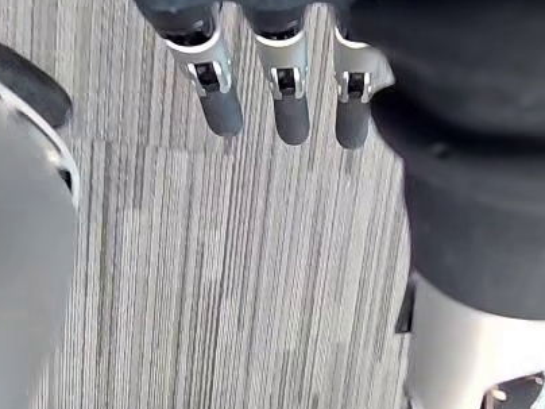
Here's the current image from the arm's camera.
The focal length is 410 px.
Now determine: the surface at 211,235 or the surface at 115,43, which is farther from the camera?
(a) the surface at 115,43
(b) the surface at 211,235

b

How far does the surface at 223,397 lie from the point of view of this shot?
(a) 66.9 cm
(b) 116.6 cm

a

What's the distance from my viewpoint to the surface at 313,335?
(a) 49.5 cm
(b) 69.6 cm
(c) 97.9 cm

b

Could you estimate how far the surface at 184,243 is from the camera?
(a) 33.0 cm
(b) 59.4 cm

b

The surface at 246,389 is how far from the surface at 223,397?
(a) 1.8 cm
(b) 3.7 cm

b

